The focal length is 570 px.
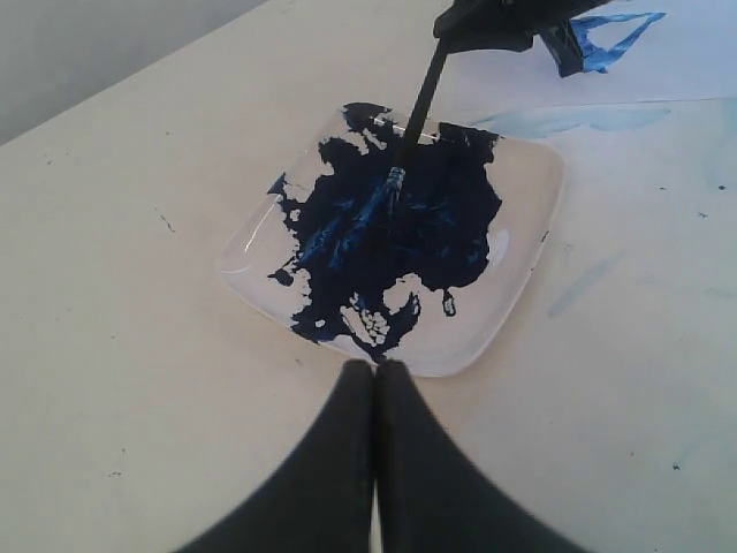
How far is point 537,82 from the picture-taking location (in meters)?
0.555

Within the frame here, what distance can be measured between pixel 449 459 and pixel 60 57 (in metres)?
0.748

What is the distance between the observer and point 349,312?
433 millimetres

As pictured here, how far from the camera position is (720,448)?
13.32 inches

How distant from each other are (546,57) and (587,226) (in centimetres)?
21.9

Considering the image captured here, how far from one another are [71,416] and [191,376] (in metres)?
0.091

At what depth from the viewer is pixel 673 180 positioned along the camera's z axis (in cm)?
45.8

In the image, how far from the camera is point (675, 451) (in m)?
0.342

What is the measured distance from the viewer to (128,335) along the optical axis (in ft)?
1.501

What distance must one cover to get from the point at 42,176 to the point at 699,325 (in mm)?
618

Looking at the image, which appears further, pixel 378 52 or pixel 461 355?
pixel 378 52

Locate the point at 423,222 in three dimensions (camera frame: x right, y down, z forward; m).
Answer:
(0.047, -0.024, 0.470)

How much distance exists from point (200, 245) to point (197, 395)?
142 millimetres

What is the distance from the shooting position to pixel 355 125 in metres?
0.541

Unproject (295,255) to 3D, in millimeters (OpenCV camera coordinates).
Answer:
(-60, 3, 474)

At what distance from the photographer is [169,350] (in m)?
0.443

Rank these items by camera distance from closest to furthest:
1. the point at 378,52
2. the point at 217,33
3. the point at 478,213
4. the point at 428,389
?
the point at 428,389 → the point at 478,213 → the point at 378,52 → the point at 217,33

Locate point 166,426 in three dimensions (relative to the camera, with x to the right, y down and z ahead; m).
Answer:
(-0.142, 0.125, 0.406)

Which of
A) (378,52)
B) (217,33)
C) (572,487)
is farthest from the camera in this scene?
(217,33)

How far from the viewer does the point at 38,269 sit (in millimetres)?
519

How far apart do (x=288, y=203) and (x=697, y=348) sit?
333 mm

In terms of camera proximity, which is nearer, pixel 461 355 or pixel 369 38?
pixel 461 355

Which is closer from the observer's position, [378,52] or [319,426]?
[319,426]
